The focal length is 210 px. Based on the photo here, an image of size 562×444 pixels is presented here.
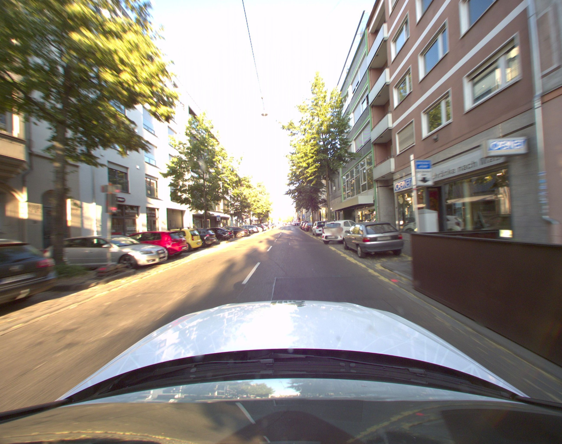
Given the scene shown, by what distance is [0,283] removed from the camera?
4.02 m

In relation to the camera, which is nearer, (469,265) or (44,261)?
(469,265)

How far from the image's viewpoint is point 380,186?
15771mm

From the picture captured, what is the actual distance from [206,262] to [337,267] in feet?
19.1

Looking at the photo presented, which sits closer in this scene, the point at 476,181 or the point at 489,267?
the point at 489,267

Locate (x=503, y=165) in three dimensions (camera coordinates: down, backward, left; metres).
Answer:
(-1.72, -6.66, -6.92)

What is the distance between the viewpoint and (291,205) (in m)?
30.2

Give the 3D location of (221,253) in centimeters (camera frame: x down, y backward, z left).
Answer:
(185, -1219, 370)

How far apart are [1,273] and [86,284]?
1962mm

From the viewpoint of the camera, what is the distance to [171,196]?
18.4 meters

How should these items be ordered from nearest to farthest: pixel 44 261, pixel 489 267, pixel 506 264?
pixel 506 264, pixel 489 267, pixel 44 261

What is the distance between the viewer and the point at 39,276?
4612 mm

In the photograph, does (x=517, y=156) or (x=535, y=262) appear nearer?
(x=535, y=262)

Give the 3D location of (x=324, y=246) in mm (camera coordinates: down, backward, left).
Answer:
(1581, -13243, -2504)

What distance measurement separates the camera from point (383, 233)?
794cm

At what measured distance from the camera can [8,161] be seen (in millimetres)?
8765

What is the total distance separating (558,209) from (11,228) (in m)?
19.8

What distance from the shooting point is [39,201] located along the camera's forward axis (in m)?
10.4

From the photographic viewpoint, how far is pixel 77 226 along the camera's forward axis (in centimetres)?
1222

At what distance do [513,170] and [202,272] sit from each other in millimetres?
10278

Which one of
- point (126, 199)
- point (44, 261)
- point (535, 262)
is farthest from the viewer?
point (126, 199)

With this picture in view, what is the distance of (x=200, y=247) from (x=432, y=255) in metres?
13.9

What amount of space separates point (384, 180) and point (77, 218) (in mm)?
20112
